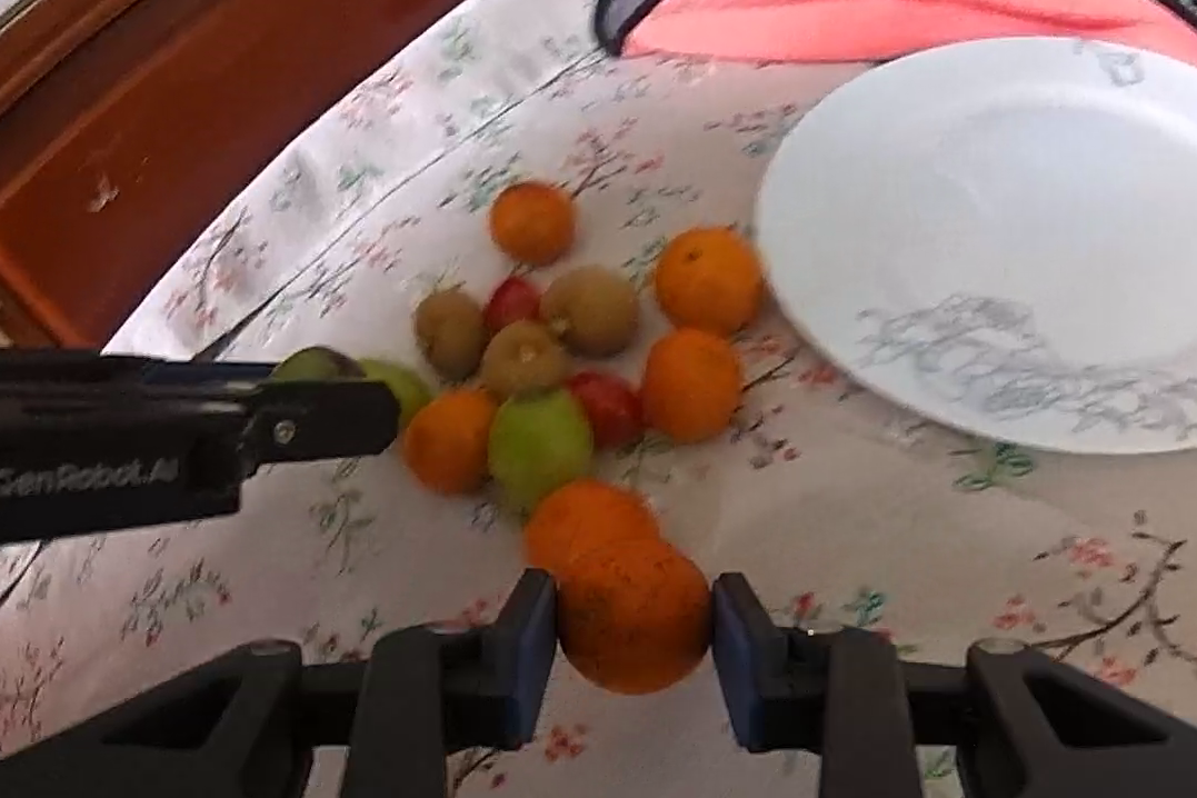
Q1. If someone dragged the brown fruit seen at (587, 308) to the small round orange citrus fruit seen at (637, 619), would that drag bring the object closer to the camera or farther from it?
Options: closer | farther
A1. closer

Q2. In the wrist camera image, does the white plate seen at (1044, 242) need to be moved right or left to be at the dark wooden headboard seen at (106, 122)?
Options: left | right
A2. left

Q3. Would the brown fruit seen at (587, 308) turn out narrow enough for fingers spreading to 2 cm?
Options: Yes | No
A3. No

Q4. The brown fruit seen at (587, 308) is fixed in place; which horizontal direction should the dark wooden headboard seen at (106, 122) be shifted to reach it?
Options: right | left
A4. right

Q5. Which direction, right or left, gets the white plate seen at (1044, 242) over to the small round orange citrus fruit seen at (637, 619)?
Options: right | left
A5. left

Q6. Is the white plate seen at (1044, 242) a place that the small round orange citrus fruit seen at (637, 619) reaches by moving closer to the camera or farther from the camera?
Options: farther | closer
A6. farther

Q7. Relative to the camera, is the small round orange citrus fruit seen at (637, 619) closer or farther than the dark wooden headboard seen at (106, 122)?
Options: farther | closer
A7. closer

